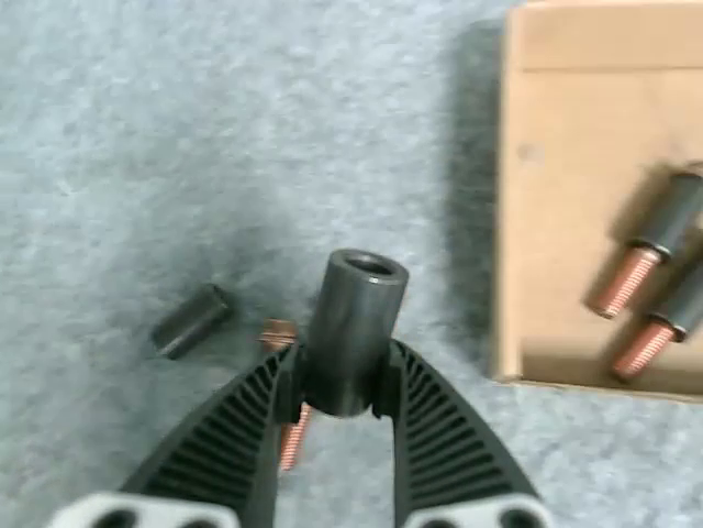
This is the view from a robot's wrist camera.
In this image, the depth of the sleeve at (353, 319) is roughly 10.9 centimeters.
Out of point (397, 129) and point (539, 299), the one further from the camera is point (397, 129).
Measured from the camera, the closer of point (555, 364) and point (190, 252) is point (555, 364).
